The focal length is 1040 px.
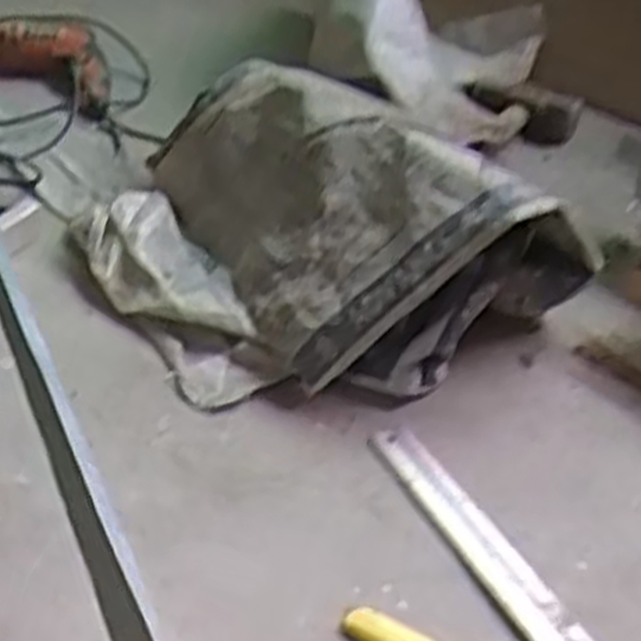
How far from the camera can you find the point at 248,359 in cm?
103.0

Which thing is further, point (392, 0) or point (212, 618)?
point (392, 0)

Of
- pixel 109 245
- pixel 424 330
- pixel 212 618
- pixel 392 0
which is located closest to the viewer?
pixel 212 618

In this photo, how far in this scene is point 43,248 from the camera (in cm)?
118.6

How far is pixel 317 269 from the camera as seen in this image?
1039 millimetres

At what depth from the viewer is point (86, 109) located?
1.429 meters

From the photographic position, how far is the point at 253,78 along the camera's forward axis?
4.053 ft

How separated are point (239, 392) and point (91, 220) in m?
0.318

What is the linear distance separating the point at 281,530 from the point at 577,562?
0.247 meters

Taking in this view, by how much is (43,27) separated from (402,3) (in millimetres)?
534

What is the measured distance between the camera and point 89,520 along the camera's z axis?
0.719 metres

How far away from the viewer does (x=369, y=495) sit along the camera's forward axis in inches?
35.94

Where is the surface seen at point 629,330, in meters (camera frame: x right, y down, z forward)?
(0.324, 0.011, 1.095)

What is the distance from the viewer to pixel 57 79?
1481mm

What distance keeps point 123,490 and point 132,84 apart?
2.590 feet

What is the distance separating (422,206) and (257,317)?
0.639 ft

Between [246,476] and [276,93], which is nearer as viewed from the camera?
[246,476]

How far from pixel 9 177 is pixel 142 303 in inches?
12.85

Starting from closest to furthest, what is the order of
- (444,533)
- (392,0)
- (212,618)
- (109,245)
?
1. (212,618)
2. (444,533)
3. (109,245)
4. (392,0)

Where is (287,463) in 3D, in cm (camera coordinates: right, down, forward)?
(-3.1, 13.1, 94.2)

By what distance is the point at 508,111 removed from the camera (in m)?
1.411

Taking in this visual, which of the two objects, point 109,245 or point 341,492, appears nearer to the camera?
point 341,492

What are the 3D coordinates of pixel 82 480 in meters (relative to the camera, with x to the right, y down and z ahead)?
(-0.175, 0.117, 0.753)
